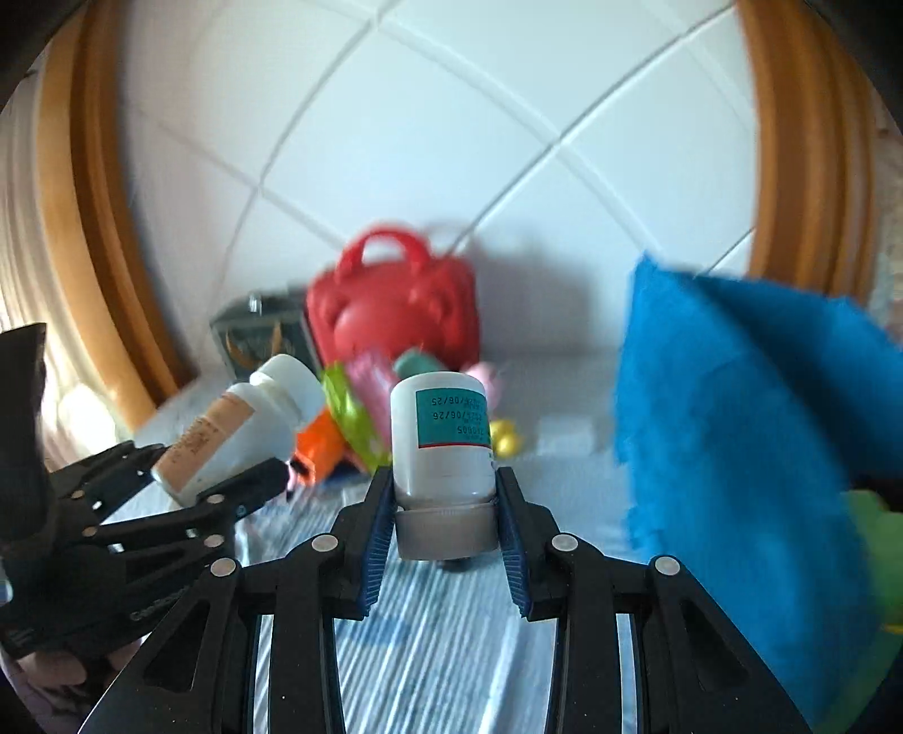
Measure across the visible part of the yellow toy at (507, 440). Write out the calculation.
Real size ~ 5.8 cm
Edges: (504, 419), (510, 458)
Size in pixels = sqrt((510 - 504)**2 + (458 - 419)**2) = 39 px
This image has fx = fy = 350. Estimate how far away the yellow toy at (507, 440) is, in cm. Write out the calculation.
Depth = focal length * real size / size in pixels = 350 * 5.8 / 39 = 52.1 cm
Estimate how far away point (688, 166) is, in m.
0.439
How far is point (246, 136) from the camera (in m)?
0.486
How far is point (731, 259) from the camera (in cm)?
52.5
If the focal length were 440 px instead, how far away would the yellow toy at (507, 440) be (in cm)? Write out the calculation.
Depth = focal length * real size / size in pixels = 440 * 5.8 / 39 = 65.4 cm
